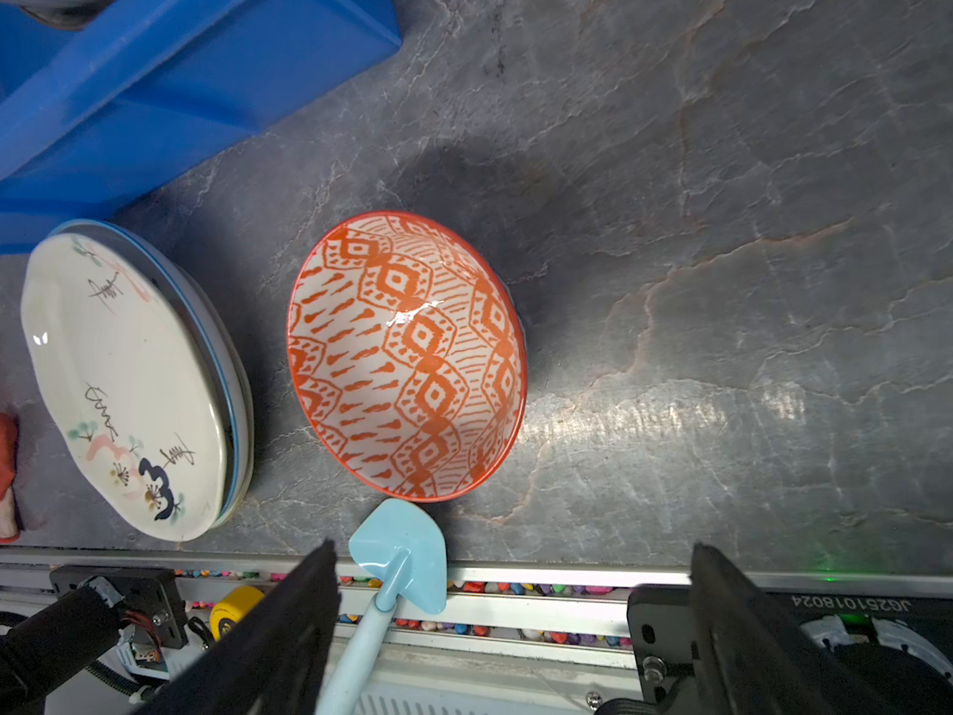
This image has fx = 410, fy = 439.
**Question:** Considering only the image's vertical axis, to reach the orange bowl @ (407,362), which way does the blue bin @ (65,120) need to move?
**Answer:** down

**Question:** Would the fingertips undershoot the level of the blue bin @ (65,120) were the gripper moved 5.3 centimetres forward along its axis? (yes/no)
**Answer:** yes

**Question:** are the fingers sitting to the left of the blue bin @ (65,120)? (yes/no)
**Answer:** no

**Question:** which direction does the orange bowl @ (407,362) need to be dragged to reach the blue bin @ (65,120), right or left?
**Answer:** left

